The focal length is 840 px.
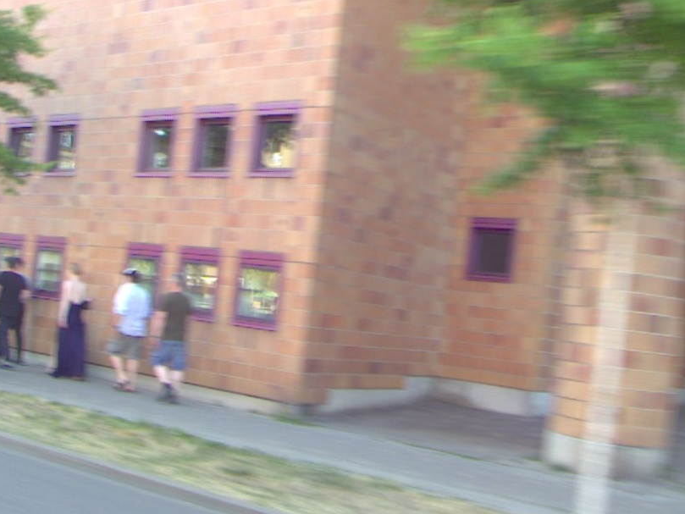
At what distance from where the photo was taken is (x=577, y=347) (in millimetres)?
9047

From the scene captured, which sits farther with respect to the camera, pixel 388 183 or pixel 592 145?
pixel 388 183

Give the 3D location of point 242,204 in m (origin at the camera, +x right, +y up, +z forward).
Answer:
(-1.38, 0.69, 11.93)

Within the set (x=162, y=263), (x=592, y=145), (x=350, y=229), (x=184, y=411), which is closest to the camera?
(x=592, y=145)

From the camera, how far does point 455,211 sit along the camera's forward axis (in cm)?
1398

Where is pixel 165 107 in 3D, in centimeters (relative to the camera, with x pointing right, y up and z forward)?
(-267, 215, 1311)

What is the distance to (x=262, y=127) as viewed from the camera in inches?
472

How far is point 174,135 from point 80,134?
229 cm

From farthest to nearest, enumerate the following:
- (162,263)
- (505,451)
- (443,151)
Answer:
(443,151), (162,263), (505,451)

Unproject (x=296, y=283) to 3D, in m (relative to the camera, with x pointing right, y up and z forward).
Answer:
(-0.60, -0.34, 11.17)

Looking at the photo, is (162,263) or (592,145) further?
(162,263)

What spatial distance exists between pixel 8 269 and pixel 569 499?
9.77 meters

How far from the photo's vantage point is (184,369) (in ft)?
38.1

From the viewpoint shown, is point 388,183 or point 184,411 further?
point 388,183

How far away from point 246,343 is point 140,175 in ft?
11.2

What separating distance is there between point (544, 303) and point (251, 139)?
5.09m

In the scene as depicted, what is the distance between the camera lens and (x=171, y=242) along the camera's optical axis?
12.7 metres

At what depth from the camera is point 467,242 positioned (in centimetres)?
1380

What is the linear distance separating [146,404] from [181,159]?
11.8 feet

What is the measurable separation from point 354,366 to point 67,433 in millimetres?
4373

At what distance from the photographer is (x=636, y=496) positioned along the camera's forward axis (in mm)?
8133

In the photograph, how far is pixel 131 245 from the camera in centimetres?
1326

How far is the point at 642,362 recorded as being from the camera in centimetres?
872
